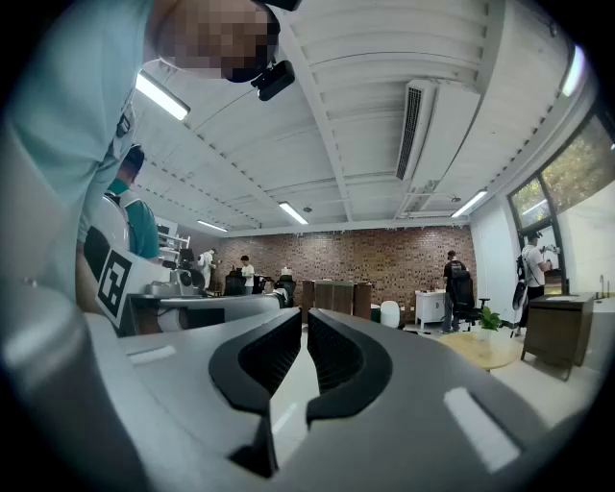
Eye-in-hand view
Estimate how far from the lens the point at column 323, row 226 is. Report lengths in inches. About 170.3in.
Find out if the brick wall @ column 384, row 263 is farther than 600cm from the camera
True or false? False
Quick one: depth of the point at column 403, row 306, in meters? Somewhere near 3.069m.
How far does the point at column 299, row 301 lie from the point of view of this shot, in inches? Approximately 159.2in.
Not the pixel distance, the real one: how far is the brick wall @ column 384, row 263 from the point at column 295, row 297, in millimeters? roughly 2680mm
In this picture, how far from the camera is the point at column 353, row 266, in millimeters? Somewhere near 3768mm.
